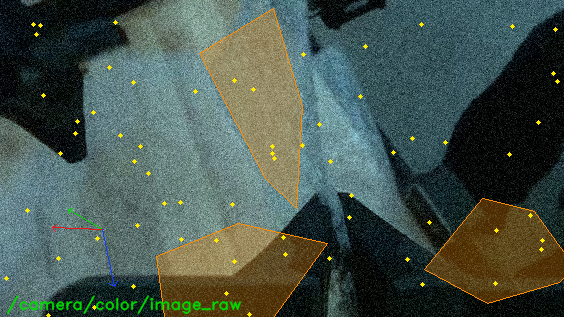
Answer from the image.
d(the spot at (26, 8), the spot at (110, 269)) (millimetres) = 218
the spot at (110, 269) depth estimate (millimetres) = 297
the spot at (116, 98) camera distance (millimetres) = 394
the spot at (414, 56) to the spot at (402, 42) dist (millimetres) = 79
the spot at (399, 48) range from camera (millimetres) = 1205
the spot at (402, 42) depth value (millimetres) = 1214
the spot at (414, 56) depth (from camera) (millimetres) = 1176
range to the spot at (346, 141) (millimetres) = 305
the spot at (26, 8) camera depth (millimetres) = 275
